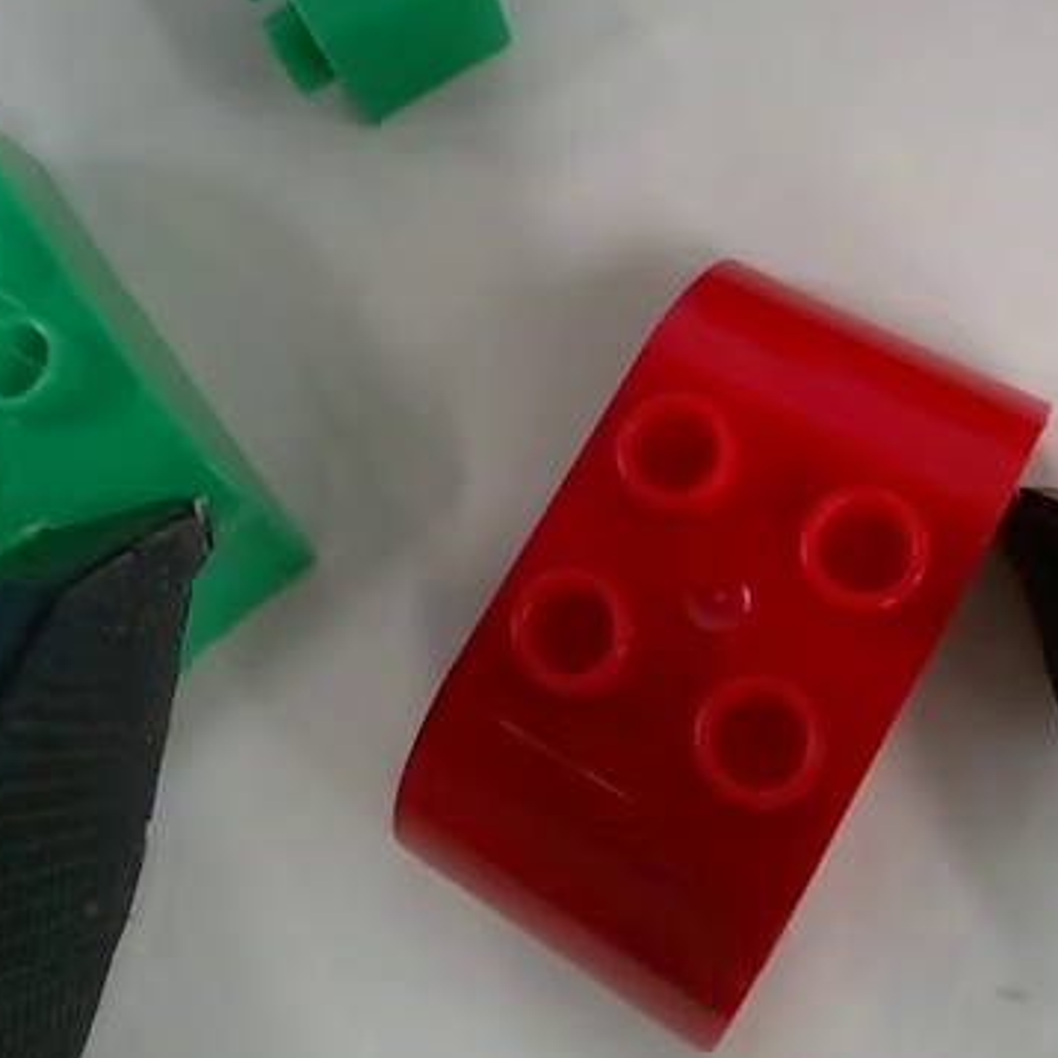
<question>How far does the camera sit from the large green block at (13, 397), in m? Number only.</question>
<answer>0.105</answer>
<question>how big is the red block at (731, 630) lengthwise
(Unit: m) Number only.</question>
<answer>0.055</answer>
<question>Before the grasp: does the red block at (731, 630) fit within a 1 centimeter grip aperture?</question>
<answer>No</answer>
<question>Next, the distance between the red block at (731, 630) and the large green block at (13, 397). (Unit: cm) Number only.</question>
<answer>6.7</answer>
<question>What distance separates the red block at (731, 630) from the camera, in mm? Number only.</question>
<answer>87</answer>
